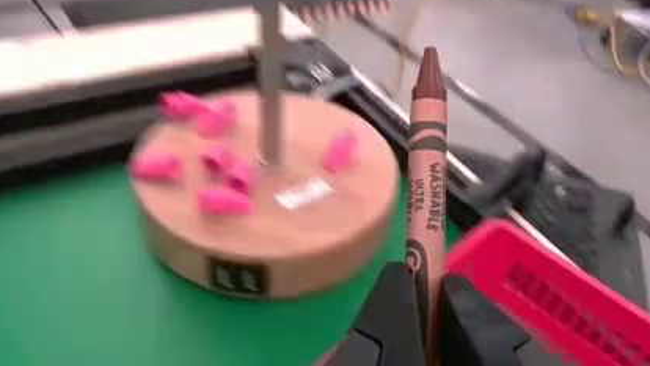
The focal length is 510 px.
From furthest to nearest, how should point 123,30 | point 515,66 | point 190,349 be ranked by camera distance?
point 515,66
point 123,30
point 190,349

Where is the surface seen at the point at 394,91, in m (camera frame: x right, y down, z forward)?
(0.279, -0.354, 2.003)

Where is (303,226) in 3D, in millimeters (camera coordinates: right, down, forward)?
(-9, 21, 245)

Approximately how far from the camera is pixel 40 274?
255mm

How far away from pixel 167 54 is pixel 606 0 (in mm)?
3192

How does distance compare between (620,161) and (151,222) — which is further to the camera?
(620,161)

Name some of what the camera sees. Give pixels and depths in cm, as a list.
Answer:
- brown crayon (424, 195): 10.7 cm

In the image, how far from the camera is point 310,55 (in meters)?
0.396

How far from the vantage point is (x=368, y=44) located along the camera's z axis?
7.541 ft

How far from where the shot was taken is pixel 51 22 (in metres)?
2.052

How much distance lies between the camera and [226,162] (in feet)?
0.875

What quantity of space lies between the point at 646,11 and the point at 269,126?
118.06 inches

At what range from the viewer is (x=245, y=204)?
0.247 metres

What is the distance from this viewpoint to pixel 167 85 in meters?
0.359

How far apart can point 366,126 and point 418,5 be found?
2.580 metres

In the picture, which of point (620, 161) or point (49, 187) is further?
point (620, 161)

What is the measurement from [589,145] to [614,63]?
31.90 inches

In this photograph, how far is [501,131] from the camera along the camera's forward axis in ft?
6.093
